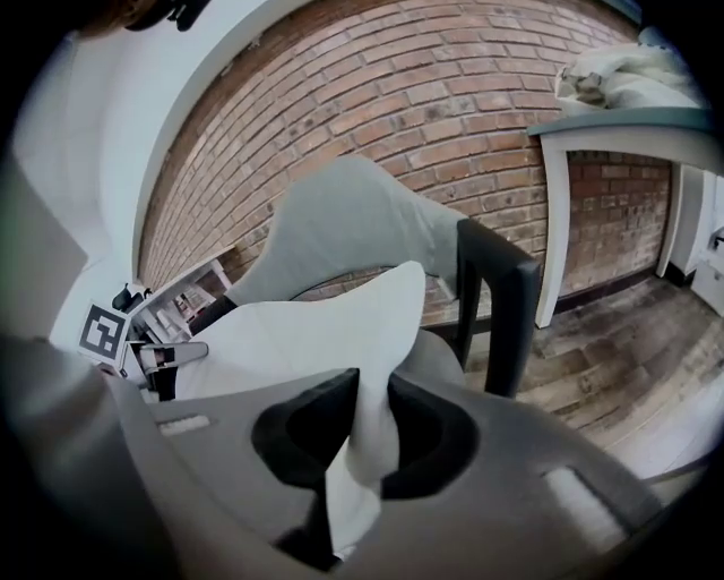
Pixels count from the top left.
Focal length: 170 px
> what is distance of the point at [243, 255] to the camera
About 28.9 inches
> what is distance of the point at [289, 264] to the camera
About 16.3 inches
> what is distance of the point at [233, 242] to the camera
About 27.8 inches
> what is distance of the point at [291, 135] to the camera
About 16.6 inches
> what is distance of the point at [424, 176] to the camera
About 17.0 inches
